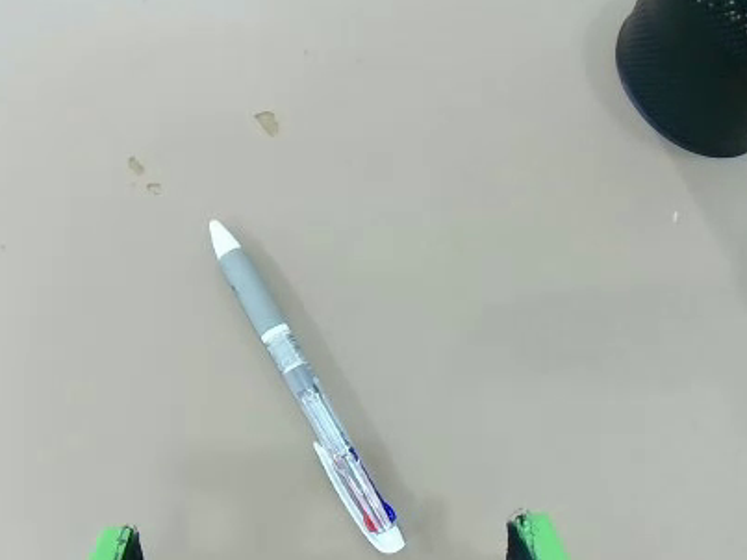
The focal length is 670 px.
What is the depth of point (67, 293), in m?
0.268
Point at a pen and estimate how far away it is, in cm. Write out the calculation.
Pixel: (371, 512)
Endpoints: (209, 226), (392, 551)
Apparent size = √((392 - 209)² + (551 - 226)²) = 373 px
True size ≈ 13.9 cm
Distance = focal length · true size / apparent size = 670 · 13.9 / 373 = 25.0 cm
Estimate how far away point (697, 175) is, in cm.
23.7
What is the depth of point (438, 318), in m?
0.246
